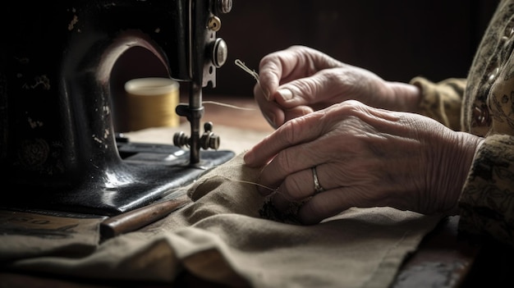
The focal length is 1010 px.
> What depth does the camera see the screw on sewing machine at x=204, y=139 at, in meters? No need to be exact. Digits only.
0.72
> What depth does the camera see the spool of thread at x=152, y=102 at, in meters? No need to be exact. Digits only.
0.99
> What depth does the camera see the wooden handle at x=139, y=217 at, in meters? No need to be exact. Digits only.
0.59
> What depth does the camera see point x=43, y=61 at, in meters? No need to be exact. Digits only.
0.65
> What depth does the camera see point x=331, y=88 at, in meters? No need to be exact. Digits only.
0.80
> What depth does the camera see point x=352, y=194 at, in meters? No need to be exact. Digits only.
0.60
